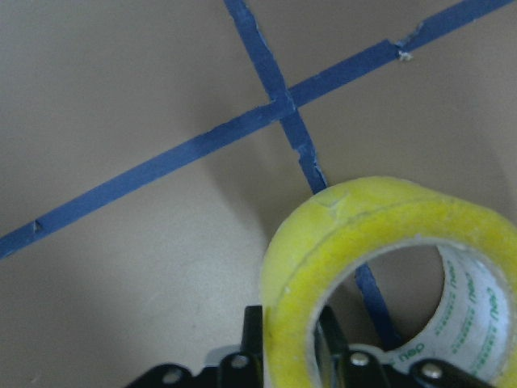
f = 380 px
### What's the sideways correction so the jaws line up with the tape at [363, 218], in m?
0.024 to the right

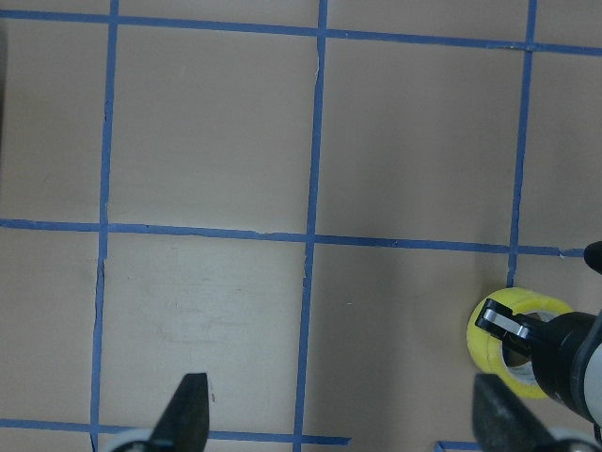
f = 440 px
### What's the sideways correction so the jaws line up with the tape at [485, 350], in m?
0.180 to the right

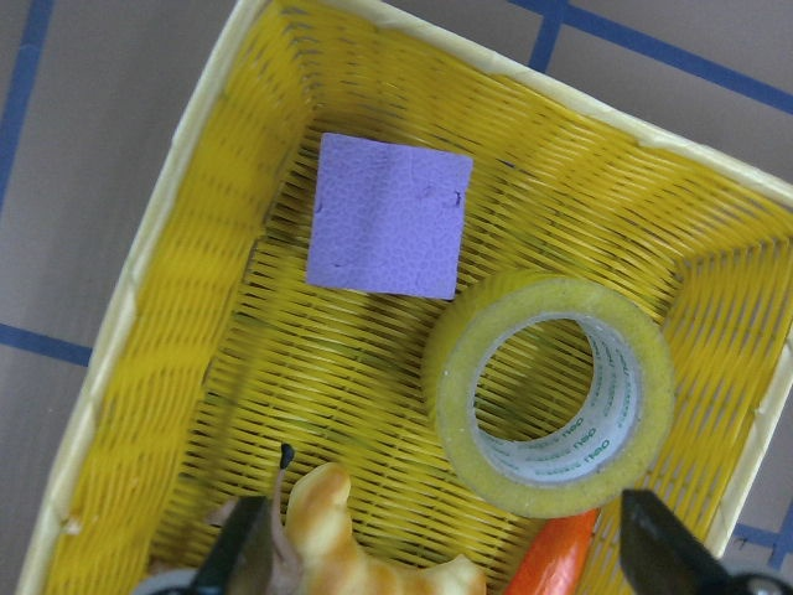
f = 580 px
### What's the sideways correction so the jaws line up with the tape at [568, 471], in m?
0.069 to the right

